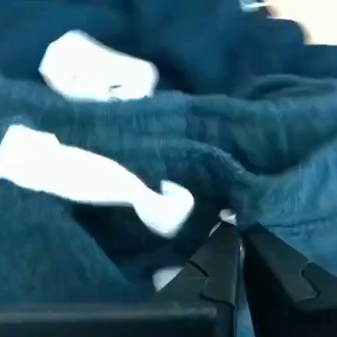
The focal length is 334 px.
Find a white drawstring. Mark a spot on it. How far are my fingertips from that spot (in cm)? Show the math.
Where the fingertips would meet: at (247, 238), depth ≈ 10.9 cm
White drawstring: at (84, 174), depth ≈ 11.3 cm
Ahead = object depth - fingertip depth = 11.3 - 10.9 = 0.4 cm
Right of the fingertips ≈ -5.5 cm
Down from the fingertips ≈ -2.1 cm
Straight-line distance = √(ahead² + right² + down²) = √(0.4² + (-5.5)² + (-2.1)²) = 5.9 cm
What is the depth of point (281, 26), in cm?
19.0
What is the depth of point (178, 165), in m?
0.119
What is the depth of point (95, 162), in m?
0.115
